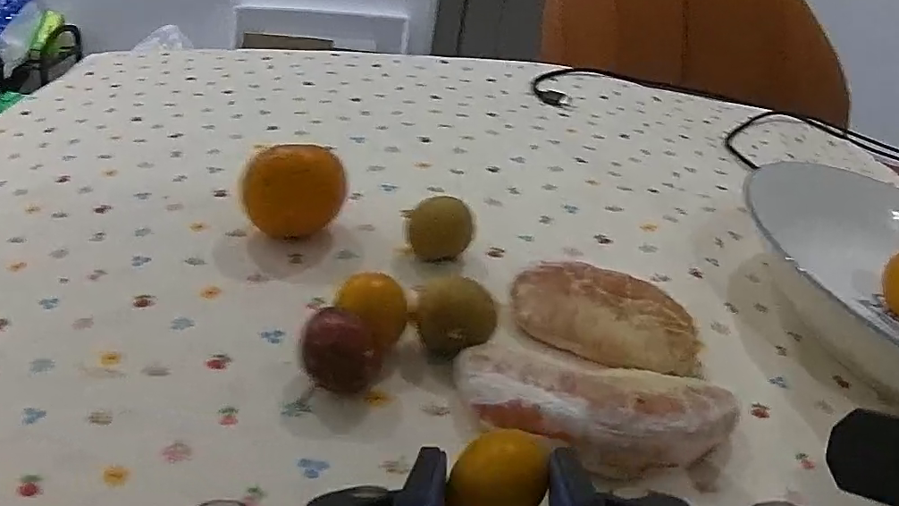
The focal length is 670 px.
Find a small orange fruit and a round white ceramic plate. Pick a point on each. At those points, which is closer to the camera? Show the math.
Small orange fruit: at (292, 187), depth: about 24.5 cm
Round white ceramic plate: at (833, 228), depth: about 33.2 cm
Depths: 24.5 < 33.2
Closer: small orange fruit
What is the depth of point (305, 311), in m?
0.226
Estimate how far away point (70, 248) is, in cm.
23.2
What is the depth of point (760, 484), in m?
0.187
